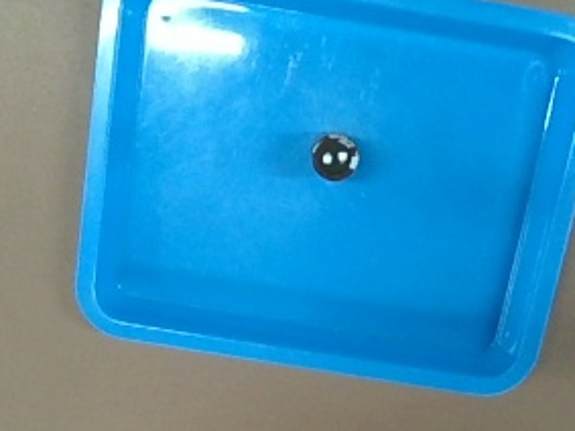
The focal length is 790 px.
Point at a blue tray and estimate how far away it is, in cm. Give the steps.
Pixel: (411, 269)
Opposite edges: (91, 133), (574, 214)
Size in the image = √((574 − 91)² + (214 − 133)²) = 490 px
Real size ≈ 33.3 cm
Distance = focal length × real size / size in the image = 790 × 33.3 / 490 = 53.7 cm
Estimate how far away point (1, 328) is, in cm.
59.5
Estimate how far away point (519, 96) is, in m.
0.546
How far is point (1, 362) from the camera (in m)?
0.602
